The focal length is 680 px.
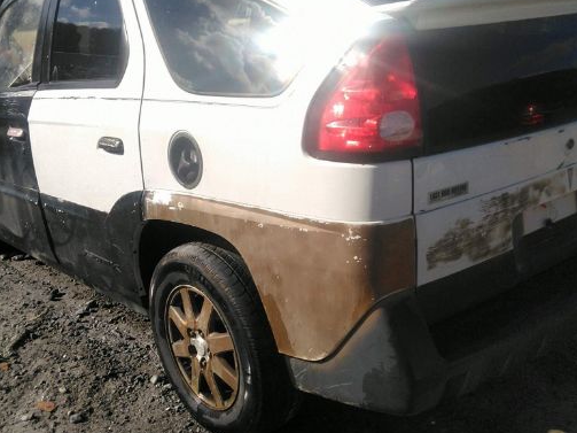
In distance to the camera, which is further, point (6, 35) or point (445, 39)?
point (6, 35)

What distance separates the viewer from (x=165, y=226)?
271cm

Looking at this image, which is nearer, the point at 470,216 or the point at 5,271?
the point at 470,216

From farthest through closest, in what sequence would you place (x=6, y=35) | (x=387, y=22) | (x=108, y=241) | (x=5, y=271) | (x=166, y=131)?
(x=5, y=271) → (x=6, y=35) → (x=108, y=241) → (x=166, y=131) → (x=387, y=22)

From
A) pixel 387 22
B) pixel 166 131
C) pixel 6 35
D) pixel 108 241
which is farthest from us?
pixel 6 35

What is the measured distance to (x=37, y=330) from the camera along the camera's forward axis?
12.3 ft

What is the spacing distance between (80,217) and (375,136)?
1.74m

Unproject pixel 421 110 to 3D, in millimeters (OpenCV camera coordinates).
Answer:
(386, -306, 1986)

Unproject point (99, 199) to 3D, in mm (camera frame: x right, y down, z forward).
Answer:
(-831, -75, 2977)

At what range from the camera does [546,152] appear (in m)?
2.31

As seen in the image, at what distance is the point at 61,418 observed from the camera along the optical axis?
2.92 m

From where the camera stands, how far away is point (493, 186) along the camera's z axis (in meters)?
2.15

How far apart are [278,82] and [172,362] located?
1350 millimetres

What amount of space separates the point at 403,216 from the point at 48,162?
2026 mm

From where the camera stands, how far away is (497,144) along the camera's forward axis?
7.06 ft

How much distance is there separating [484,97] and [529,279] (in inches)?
28.0

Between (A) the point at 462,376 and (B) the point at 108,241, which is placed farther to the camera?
(B) the point at 108,241

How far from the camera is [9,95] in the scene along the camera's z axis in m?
3.65

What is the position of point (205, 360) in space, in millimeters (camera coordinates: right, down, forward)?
(-323, 561, 2651)

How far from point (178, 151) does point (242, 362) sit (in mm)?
794

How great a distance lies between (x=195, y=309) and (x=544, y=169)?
1.38m

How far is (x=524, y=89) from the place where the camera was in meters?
2.24

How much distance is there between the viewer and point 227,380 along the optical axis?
2548 millimetres
